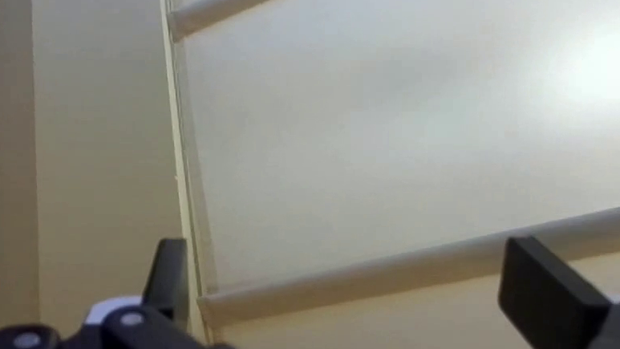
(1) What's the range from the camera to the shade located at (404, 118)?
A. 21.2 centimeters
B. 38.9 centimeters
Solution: B. 38.9 centimeters
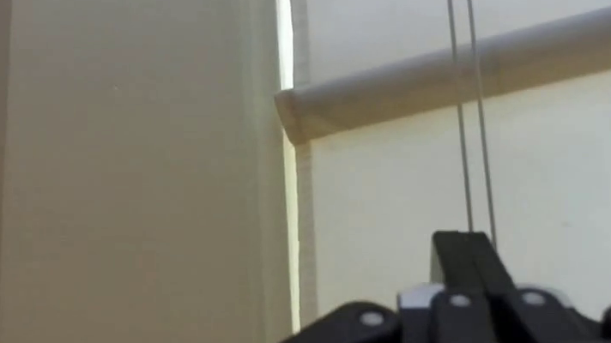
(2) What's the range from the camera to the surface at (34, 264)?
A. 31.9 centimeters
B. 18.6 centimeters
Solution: A. 31.9 centimeters
